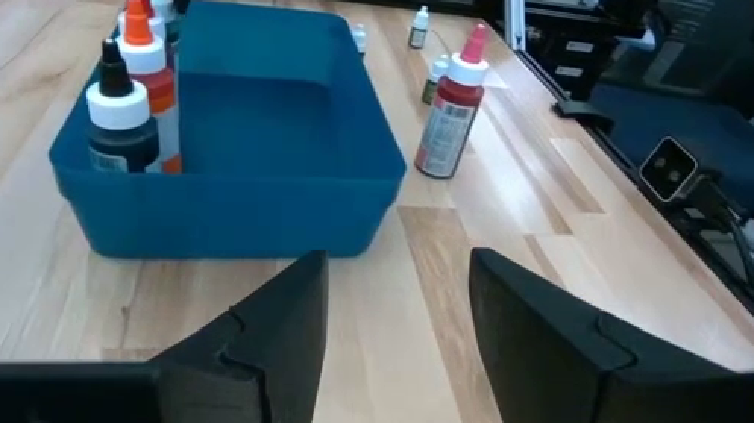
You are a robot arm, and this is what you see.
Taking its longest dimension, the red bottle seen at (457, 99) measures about 12.1 cm.
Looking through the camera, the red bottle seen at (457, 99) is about 35.6 cm away.
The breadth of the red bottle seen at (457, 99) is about 3.2 cm.
